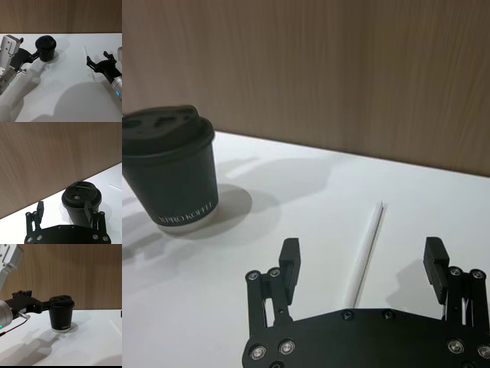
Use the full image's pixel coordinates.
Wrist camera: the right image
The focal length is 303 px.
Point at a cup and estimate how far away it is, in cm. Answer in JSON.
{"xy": [169, 180], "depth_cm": 26.7}
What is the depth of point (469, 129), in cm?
36.9
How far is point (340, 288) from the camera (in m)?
0.264
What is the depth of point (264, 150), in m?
0.444
